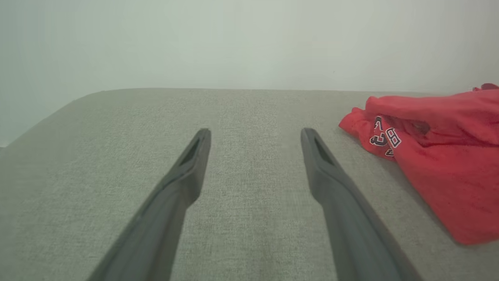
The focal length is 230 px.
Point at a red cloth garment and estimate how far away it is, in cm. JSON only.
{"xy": [459, 141], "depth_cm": 20.6}
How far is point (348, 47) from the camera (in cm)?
59.3
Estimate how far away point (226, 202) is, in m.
0.220
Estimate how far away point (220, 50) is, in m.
0.588
